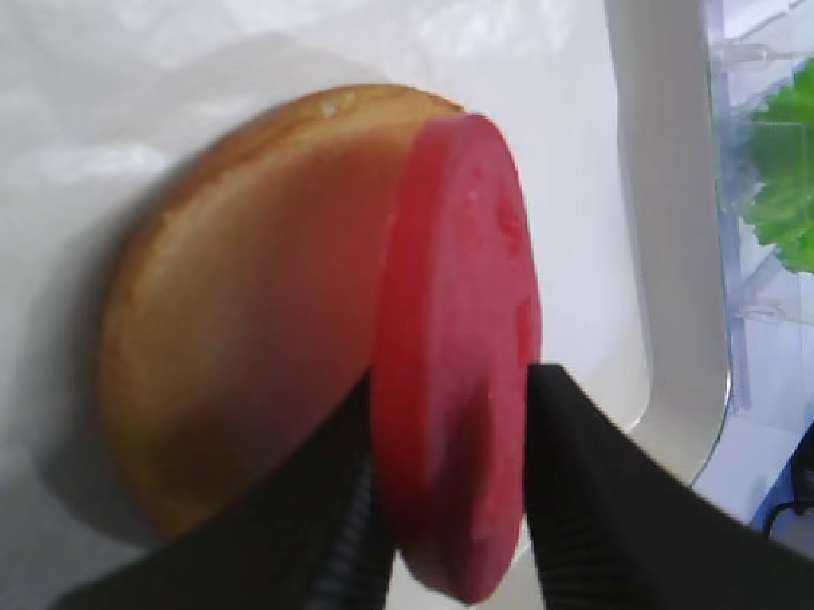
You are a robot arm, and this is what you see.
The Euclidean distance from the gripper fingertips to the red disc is 3 centimeters.
